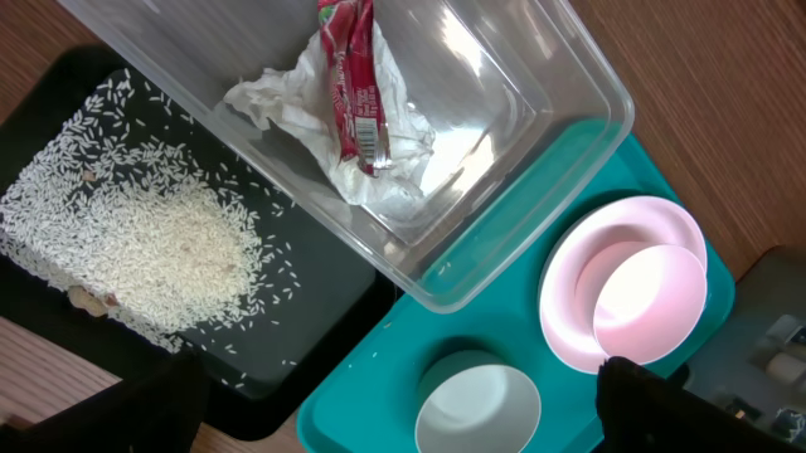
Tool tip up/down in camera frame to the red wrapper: up
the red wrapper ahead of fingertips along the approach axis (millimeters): 218
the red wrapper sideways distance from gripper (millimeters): left 36
